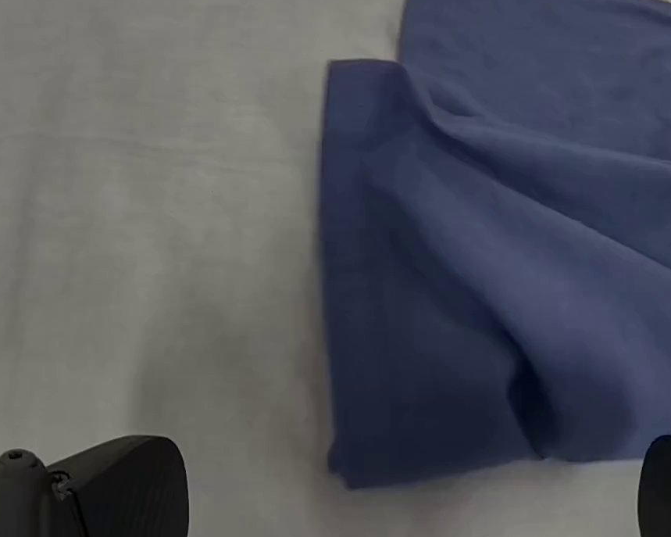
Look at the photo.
* **pixel (121, 61) depth:** 0.193 m
* **pixel (219, 528) depth value:** 0.117 m
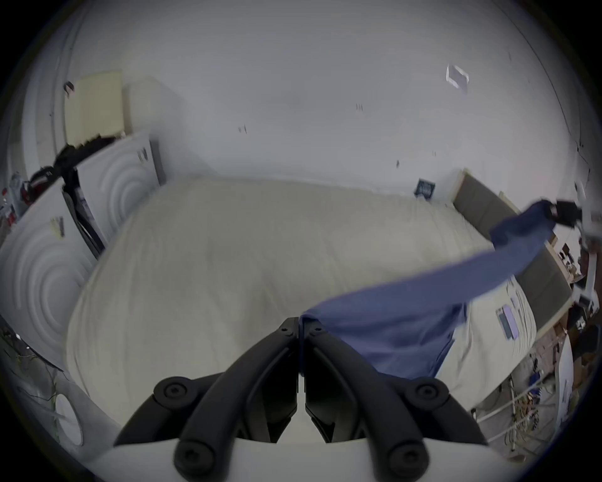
* **pixel (206, 351) depth:** 0.307 m
* **pixel (159, 298) depth value:** 0.371 m
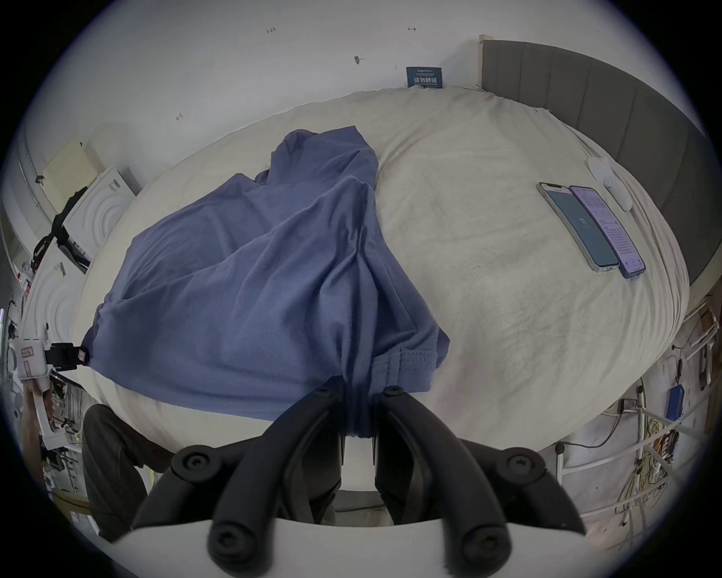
* **pixel (395, 344) depth:** 0.128 m
* **pixel (453, 132) depth value:** 0.276 m
